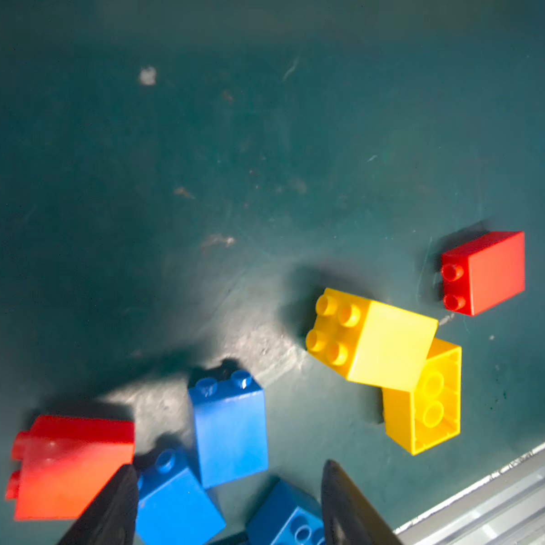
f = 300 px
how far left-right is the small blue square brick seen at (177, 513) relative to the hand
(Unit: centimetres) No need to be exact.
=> left by 2 centimeters
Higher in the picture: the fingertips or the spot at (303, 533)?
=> the fingertips
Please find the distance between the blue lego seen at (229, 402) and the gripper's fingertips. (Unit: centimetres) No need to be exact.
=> ~4 centimeters
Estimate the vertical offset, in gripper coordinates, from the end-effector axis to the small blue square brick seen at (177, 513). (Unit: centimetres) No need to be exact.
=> down by 6 centimeters
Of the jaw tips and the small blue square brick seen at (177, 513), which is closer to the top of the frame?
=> the jaw tips
